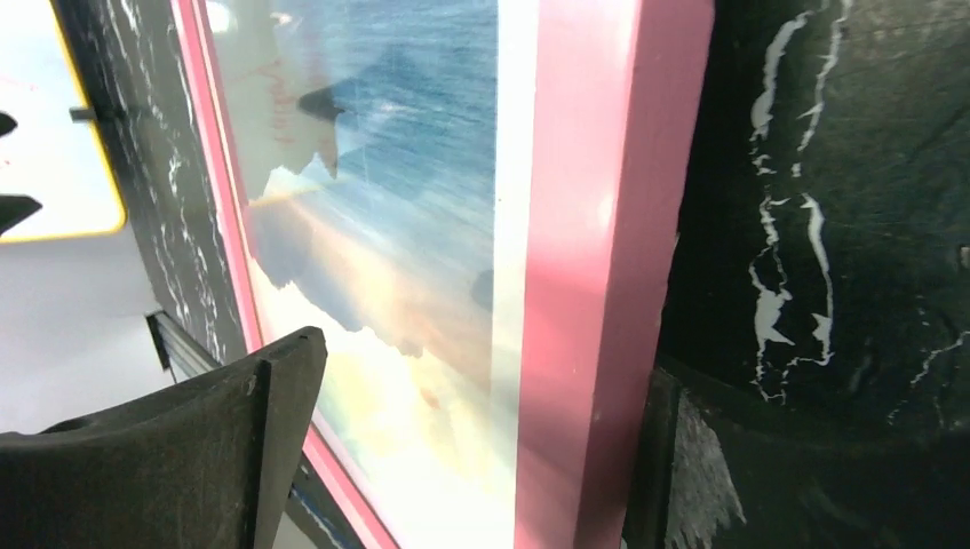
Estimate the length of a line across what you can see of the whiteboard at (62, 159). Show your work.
True span ~ 21.4 cm
Opposite edges: (62, 36), (62, 238)
Span in the image = 238 - 36 = 202 px
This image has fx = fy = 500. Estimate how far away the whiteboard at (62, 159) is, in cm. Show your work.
Distance from the camera = focal length * true span / span in the image = 500 * 21.4 / 202 = 53.0 cm
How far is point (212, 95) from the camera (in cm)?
30.8
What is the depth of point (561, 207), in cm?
9.4
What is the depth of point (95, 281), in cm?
68.9
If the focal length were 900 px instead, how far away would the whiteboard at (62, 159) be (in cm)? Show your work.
Distance from the camera = focal length * true span / span in the image = 900 * 21.4 / 202 = 95.3 cm
